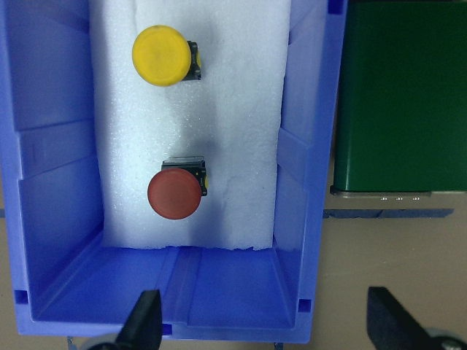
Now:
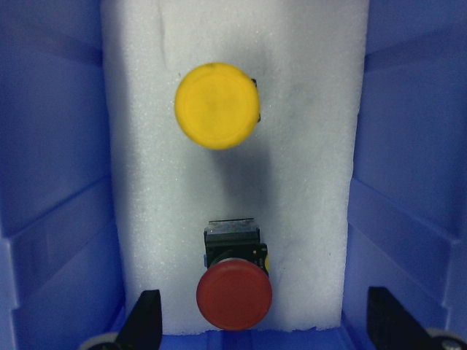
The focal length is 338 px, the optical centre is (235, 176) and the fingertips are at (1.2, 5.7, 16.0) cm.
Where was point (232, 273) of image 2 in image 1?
[173, 175]
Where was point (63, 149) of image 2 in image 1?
[58, 89]
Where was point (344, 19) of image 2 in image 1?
[273, 2]
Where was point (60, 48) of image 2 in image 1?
[57, 16]
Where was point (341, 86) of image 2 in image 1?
[271, 55]
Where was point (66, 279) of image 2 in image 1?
[57, 181]
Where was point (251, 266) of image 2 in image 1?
[187, 174]
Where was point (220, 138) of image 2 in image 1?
[162, 77]
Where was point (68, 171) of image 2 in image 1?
[61, 105]
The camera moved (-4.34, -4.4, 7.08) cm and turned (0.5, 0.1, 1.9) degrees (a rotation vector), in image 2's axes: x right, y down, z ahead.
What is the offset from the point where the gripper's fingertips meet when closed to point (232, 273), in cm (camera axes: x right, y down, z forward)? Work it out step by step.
Match in image 1: (173, 175)
Lens distortion: small
With the camera's turn undone = (173, 175) rotated by (-0.5, -0.1, -1.9) degrees = (172, 180)
Shift in y = 180 - 273 = -93 px
Pixels from centre = 180 - 176 = 4 px
Depth = (focal length × move down - pixels from centre × move ahead) / shift = (338 × (-4.4) - 4 × 7.08) / (-93) = (-1487.2 - 28.32) / (-93) = -1515.52 / (-93) = 16.3 cm
Right of the camera = (x - centre x) × depth / focal length = (232 - 235) × 16.3 / 338 = -0.1 cm
Down from the camera = (y - centre y) × depth / focal length = (273 - 176) × 16.3 / 338 = 4.7 cm
Offset = (right, down, depth) - fingertips = (-0.1, 4.7, 16.3) - (1.2, 5.7, 16.0) = (-1.3, -1.0, 0.3) cm
Between the fingers? maybe
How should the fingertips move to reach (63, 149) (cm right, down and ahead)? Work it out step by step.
Match in image 1: (58, 89)
Lens distortion: small
With the camera's turn undone = (58, 89) rotated by (-0.5, -0.1, -1.9) degrees = (55, 98)
Shift in y = 98 - 149 = -51 px
Pixels from centre = 98 - 176 = -78 px
Depth = (focal length × move down - pixels from centre × move ahead) / shift = (338 × (-4.4) - (-78) × 7.08) / (-51) = (-1487.2 - (-552.24)) / (-51) = -934.96 / (-51) = 18.3 cm
Right of the camera = (x - centre x) × depth / focal length = (63 - 235) × 18.3 / 338 = -9.3 cm
Down from the camera = (y - centre y) × depth / focal length = (149 - 176) × 18.3 / 338 = -1.5 cm
Offset = (right, down, depth) - fingertips = (-9.3, -1.5, 18.3) - (1.2, 5.7, 16.0) = (-10.5, -7.2, 2.3) cm
Between the fingers? no
